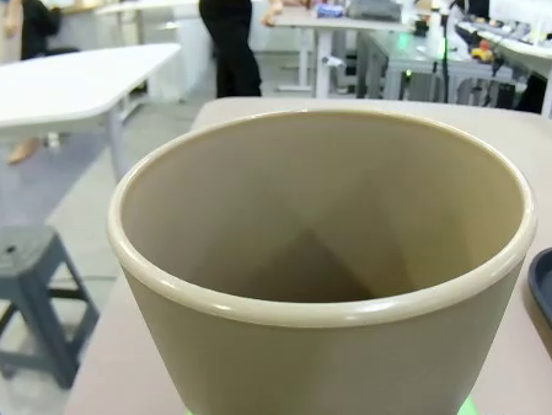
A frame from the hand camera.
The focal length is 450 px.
distance between the spot at (59,362) and the cup at (327,314)	1.3 m.
depth gap the spot at (423,53) vs the cup at (327,314)	1.8 m.
the spot at (59,362) z distance from camera	1.1 m.
range to the spot at (514,8)	1.8 m.
the spot at (487,58) z-depth	1.8 m.
viewer distance to the spot at (381,16)	1.8 m.
range to the spot at (22,228)	1.2 m.
